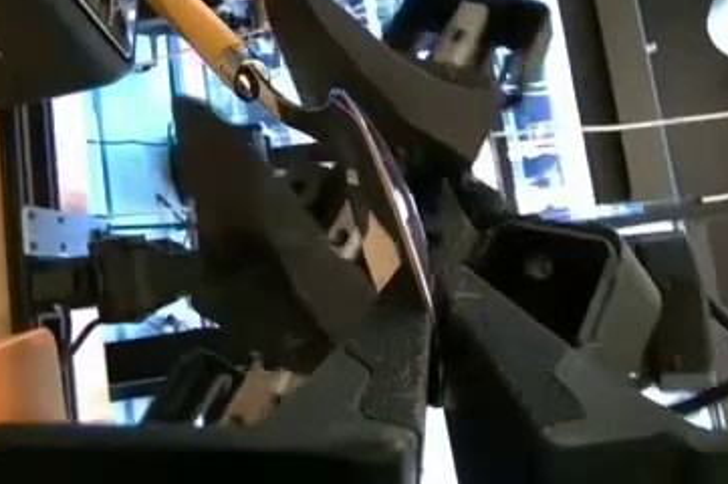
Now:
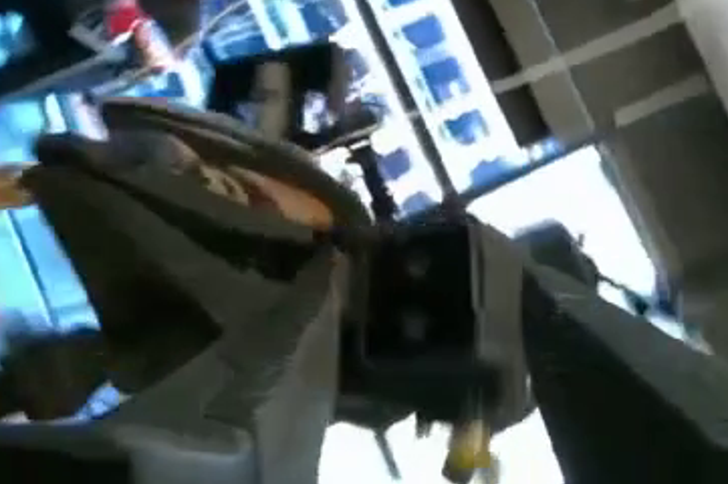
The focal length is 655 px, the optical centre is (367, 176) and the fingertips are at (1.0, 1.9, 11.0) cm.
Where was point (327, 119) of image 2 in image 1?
[503, 83]
